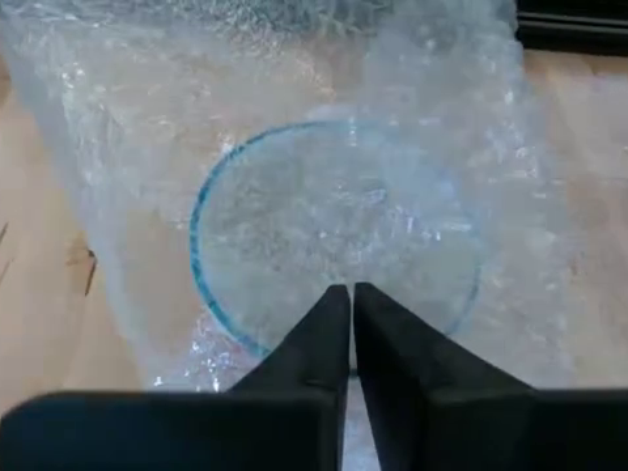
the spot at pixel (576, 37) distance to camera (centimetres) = 36.9
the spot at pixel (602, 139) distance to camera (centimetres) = 31.5
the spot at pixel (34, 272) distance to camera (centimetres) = 22.4
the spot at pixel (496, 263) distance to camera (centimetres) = 24.7
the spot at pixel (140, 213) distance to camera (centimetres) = 24.2
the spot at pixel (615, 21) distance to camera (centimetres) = 37.4
